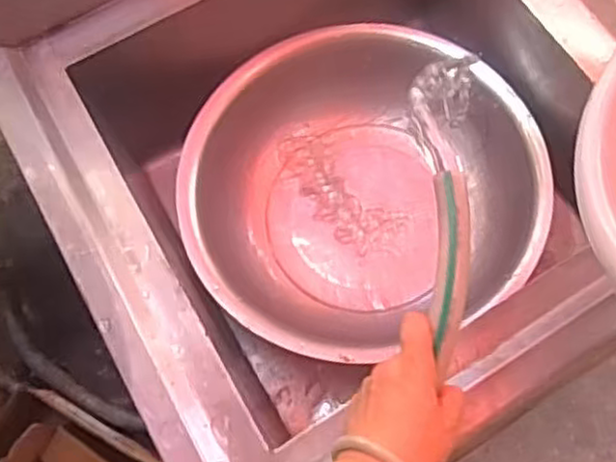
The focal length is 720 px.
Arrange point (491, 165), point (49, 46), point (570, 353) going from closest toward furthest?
1. point (570, 353)
2. point (49, 46)
3. point (491, 165)

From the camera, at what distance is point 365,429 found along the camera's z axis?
45.5cm

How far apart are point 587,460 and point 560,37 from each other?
0.755m

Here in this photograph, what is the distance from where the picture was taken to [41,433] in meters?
1.102

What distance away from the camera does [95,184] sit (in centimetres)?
67.3

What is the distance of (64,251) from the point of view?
645 millimetres

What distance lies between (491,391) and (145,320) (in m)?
0.290

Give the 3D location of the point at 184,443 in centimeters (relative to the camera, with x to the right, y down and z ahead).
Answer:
(-9.3, 16.5, 58.5)

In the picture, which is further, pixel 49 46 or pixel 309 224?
pixel 309 224

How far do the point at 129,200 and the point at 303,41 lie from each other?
29.6 centimetres

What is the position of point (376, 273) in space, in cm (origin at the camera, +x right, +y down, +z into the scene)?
(8.2, 4.9, 84.2)

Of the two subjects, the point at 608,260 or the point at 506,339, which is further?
the point at 506,339

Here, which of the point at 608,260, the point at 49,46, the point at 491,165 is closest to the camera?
the point at 608,260

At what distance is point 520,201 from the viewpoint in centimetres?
78.7

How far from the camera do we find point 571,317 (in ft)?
1.851

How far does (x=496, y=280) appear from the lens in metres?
0.736

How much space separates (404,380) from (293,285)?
38.7 centimetres

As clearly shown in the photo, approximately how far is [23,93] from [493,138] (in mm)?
493

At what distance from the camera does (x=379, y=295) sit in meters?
0.833

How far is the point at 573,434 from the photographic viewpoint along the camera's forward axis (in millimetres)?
1142

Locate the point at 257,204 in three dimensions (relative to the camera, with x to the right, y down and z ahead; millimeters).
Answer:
(-57, -32, 885)

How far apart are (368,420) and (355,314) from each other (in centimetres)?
35.7

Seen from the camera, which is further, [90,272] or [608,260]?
[90,272]
